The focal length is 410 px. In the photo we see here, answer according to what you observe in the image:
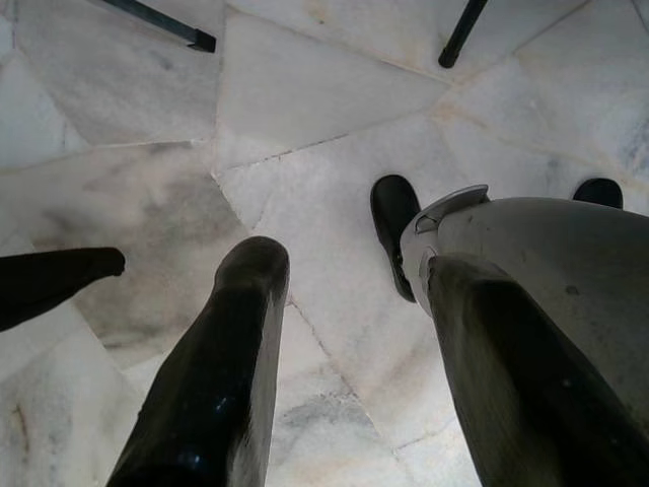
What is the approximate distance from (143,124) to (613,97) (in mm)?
679

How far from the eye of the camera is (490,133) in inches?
23.17

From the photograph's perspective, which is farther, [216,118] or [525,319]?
[216,118]

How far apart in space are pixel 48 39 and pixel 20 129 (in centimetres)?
14.2

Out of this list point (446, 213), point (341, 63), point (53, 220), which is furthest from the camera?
point (53, 220)

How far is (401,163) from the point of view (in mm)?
601

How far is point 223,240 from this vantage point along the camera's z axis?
63.2 cm

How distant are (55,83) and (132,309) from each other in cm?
36.3

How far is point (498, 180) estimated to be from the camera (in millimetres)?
597

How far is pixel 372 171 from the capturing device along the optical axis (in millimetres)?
605

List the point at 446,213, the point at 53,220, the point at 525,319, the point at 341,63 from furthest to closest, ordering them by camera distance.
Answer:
the point at 53,220 → the point at 341,63 → the point at 446,213 → the point at 525,319

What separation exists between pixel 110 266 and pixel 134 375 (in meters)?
0.209

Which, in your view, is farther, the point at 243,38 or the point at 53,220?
the point at 53,220

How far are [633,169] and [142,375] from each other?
2.663ft

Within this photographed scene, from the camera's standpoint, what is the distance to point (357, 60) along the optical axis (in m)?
0.584

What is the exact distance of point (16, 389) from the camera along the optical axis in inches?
26.93

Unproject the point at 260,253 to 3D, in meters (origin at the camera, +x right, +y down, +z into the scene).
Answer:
(-0.015, 0.002, 0.092)

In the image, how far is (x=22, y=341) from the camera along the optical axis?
671mm

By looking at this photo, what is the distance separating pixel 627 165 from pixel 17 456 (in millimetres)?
1076

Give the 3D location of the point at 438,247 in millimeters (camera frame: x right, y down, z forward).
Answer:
(87, 2, 326)

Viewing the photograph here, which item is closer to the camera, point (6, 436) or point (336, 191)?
point (336, 191)

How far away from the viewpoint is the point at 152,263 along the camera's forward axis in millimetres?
644

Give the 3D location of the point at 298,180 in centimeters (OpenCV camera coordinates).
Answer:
(-4.5, -9.7, 61.2)
